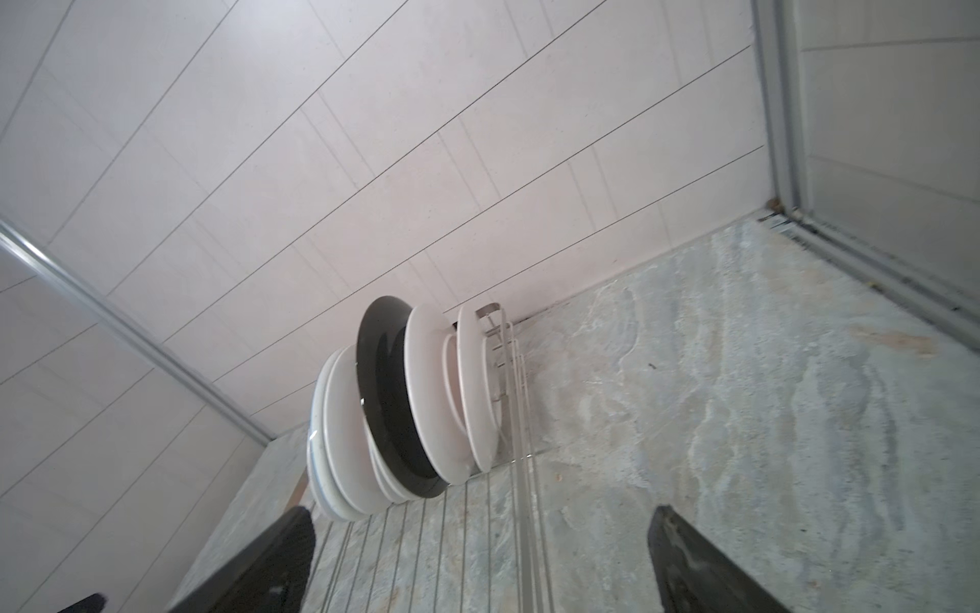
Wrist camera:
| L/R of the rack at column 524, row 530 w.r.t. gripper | Right |
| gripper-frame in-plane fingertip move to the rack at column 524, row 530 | Right 5.8 centimeters, down 24.2 centimeters |
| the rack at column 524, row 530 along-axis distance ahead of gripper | 16.6 centimeters |
